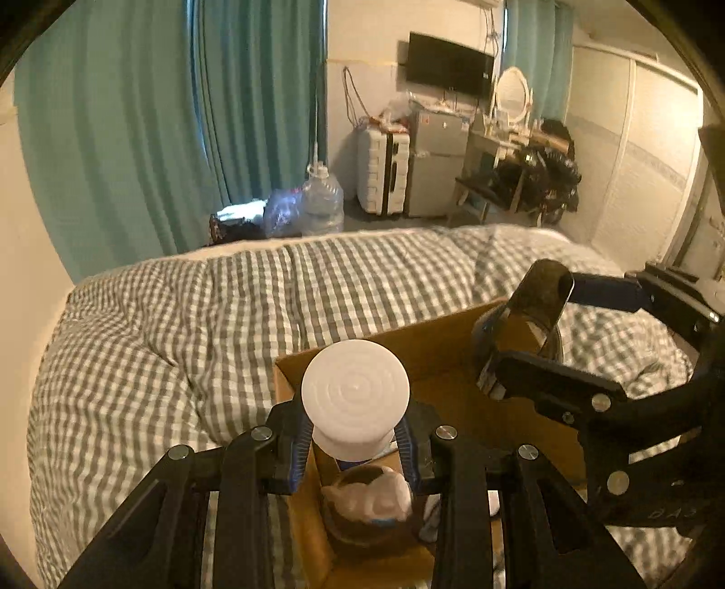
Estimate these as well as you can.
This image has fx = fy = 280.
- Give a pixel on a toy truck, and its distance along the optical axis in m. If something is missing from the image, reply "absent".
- absent
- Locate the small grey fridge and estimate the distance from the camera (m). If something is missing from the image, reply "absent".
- (437, 159), 1.59 m
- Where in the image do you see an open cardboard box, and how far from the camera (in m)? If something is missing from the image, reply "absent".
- (453, 363), 0.29 m
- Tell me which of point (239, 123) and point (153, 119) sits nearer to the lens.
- Looks like point (153, 119).
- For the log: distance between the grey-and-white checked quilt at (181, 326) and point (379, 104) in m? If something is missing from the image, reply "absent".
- My estimate is 1.98 m.
